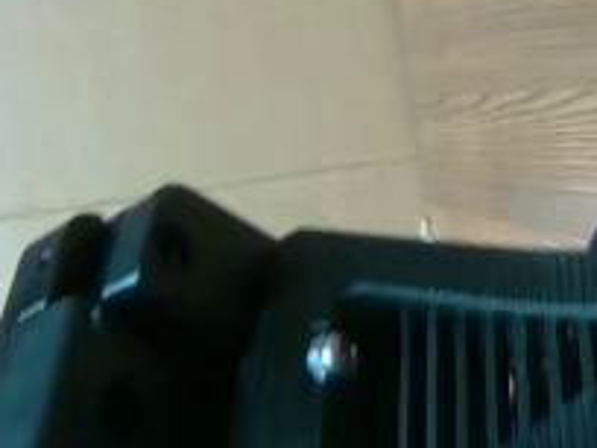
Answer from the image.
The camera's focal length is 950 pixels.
Estimate the distance from the camera to the spot at pixel [478, 264].
Answer: approx. 0.136 metres
Which is the far one, the spot at pixel [528, 51] or the spot at pixel [264, 352]?
Answer: the spot at pixel [528, 51]
Determine the distance from the spot at pixel [355, 101] to the spot at pixel [340, 238].
Answer: approx. 0.912 metres
Camera distance of the spot at pixel [355, 101]?
Answer: approx. 1.050 metres
Camera distance of the spot at pixel [340, 238]?
Answer: approx. 0.150 metres
depth check: the spot at pixel [498, 414] beyond the spot at pixel [258, 101]?
Answer: nope
Next, the distance between the spot at pixel [528, 51] and the spot at pixel [264, 352].
Answer: approx. 0.674 metres
